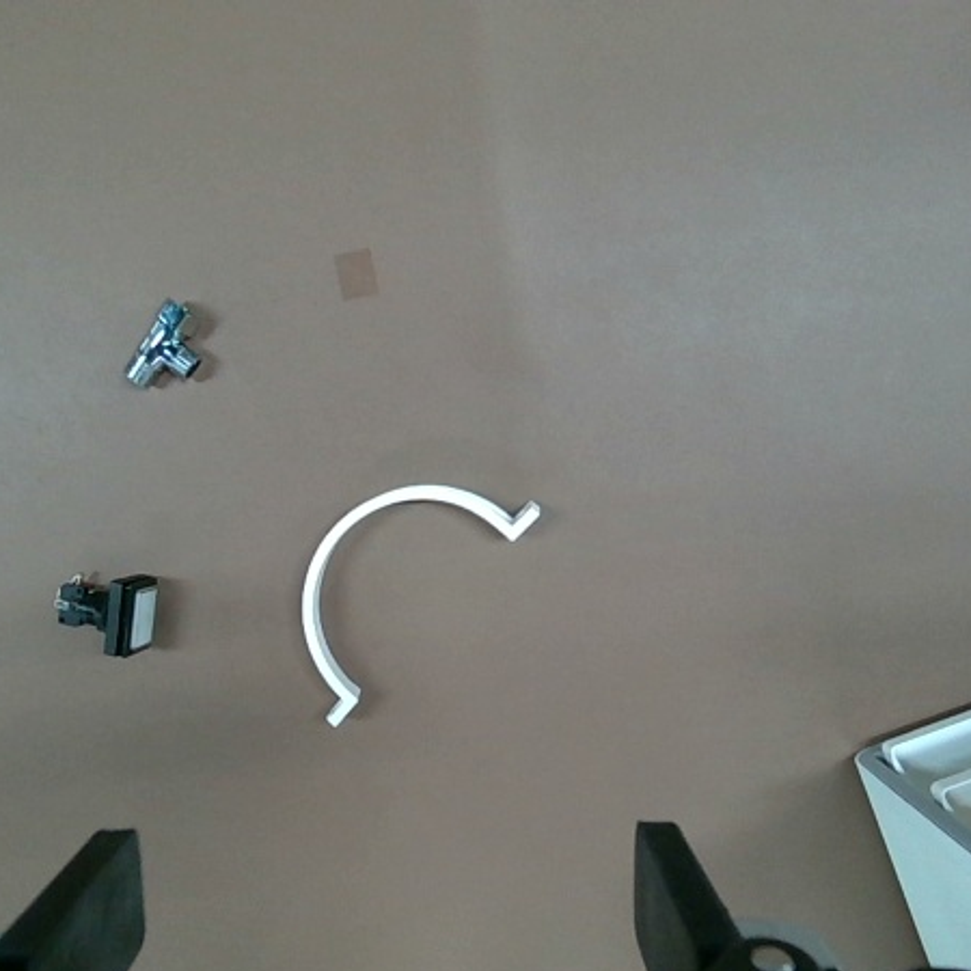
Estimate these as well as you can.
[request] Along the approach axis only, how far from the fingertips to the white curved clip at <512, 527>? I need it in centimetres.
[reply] 37.7 centimetres
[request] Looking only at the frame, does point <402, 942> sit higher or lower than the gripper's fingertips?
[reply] lower
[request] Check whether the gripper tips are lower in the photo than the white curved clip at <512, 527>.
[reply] yes
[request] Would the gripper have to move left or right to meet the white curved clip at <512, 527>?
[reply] right
